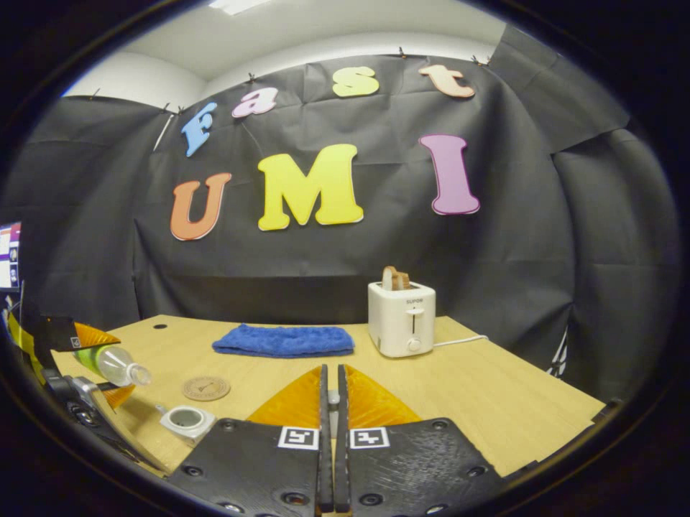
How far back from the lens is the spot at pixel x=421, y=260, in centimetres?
62.9 centimetres

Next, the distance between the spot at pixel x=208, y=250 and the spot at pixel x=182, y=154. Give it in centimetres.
62.7 centimetres

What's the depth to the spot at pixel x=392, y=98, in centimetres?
65.8 centimetres

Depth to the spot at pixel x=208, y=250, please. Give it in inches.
28.6 inches

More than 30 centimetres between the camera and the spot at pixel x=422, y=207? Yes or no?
Yes

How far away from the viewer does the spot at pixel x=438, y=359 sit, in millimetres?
390 millimetres

